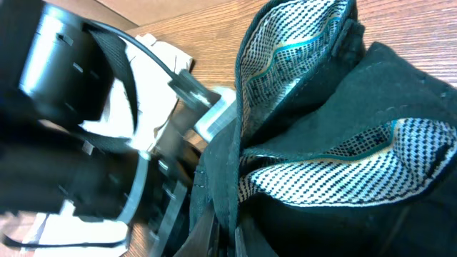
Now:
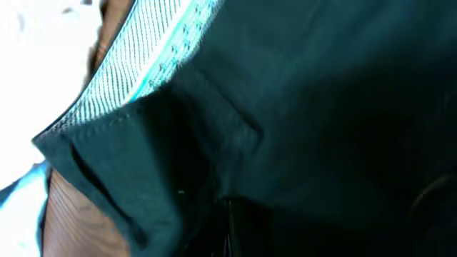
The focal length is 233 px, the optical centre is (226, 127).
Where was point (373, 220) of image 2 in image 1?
out of view
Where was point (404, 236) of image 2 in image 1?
out of view
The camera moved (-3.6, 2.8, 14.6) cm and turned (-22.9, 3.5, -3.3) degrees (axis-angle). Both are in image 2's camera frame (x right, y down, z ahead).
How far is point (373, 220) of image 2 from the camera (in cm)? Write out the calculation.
Same point in image 1: out of view, so can't triangulate
Depth by eye ≈ 11.7 cm
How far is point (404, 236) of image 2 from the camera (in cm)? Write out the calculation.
Same point in image 1: out of view, so can't triangulate
Depth by eye ≈ 11.0 cm
